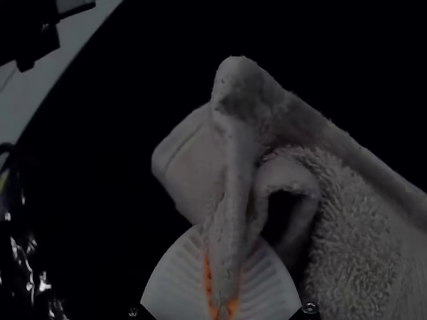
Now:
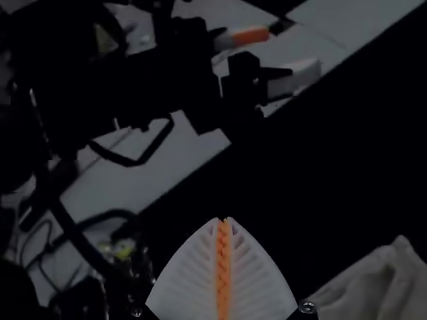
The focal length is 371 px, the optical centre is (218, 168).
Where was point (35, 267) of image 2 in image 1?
out of view
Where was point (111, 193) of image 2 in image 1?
[0, 135]
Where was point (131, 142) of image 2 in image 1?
[14, 81]
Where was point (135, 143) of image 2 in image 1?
[16, 81]
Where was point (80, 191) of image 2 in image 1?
out of view
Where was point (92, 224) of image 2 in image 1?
out of view
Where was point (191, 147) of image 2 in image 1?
[58, 64]
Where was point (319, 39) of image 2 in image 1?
out of view
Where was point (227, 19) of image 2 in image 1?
out of view
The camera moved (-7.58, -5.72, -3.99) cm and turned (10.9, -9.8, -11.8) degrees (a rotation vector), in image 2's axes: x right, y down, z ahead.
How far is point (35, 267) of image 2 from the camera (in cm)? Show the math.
Match in image 1: out of view, so can't triangulate
Estimated depth ≈ 59.8 cm
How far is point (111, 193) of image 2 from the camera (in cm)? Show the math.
Match in image 1: (0, 135)
Lens distortion: too large to triangulate
Estimated depth ≈ 57.7 cm
